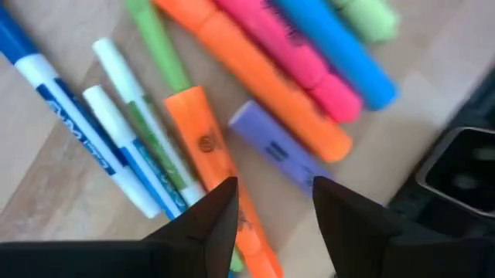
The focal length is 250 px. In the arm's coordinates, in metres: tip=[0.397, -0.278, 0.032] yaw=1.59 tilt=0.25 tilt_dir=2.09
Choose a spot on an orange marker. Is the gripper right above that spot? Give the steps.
Orange marker: at (213, 167)
Going straight down, the gripper lands at: (252, 159)
Gap right in the image ≈ -0.024 m
Gap up in the image ≈ 0.000 m
Image right, in the arm's axes = (cos(yaw), sin(yaw)) = (cos(1.59), sin(1.59)) = (-0.019, 1.000)
Image up, in the arm's axes = (-sin(yaw), cos(yaw)) = (-1.000, -0.019)
Move = gap right × image right + gap up × image up = -0.024 × (-0.019, 1.000) + 0.000 × (-1.000, -0.019) = (0.000, -0.024) m
New position = tip + move = (0.397, -0.278) + (0.000, -0.024) = (0.397, -0.302) m
Distance to move = √(0.000² + (-0.024)²) = 0.024 m
Lined up (within 0.02 m)? 0.024 ≥ 0.02, so no
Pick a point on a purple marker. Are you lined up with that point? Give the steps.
Purple marker: at (275, 147)
Going straight down, the gripper lands at: (252, 159)
Gap right in the image ≈ 0.009 m
Gap up in the image ≈ 0.010 m
Image right, in the arm's axes = (cos(yaw), sin(yaw)) = (cos(1.59), sin(1.59)) = (-0.019, 1.000)
Image up, in the arm's axes = (-sin(yaw), cos(yaw)) = (-1.000, -0.019)
Move = gap right × image right + gap up × image up = 0.009 × (-0.019, 1.000) + 0.010 × (-1.000, -0.019) = (-0.010, 0.009) m
New position = tip + move = (0.397, -0.278) + (-0.010, 0.009) = (0.387, -0.269) m
Distance to move = √((-0.010)² + 0.009²) = 0.013 m
Lined up (within 0.02 m)? 0.013 < 0.02, so yes
